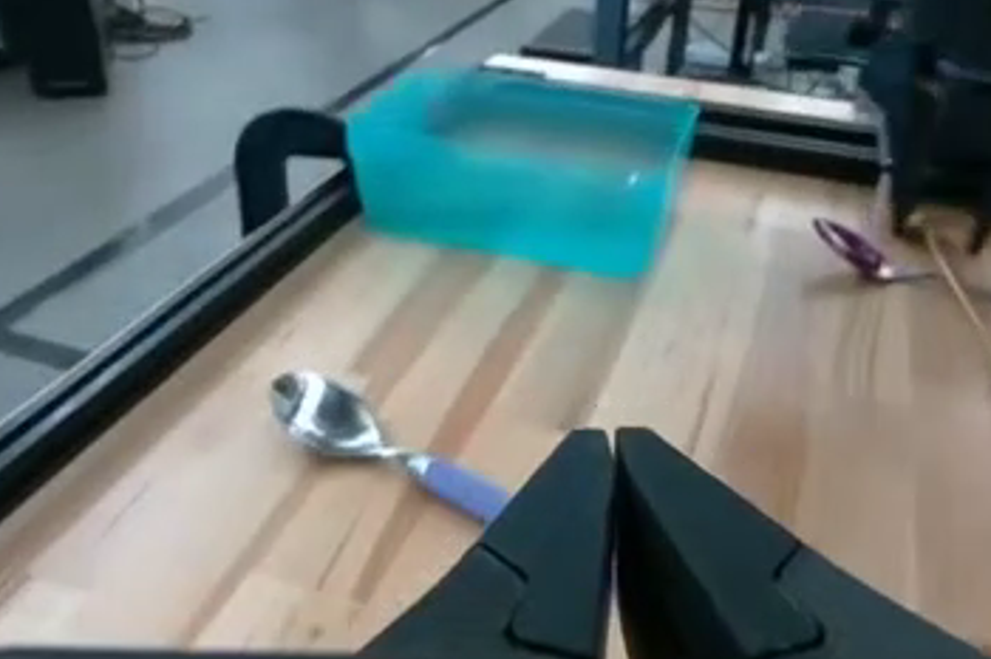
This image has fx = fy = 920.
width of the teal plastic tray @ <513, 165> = 18.5 centimeters
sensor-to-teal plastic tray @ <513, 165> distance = 49.4 centimeters
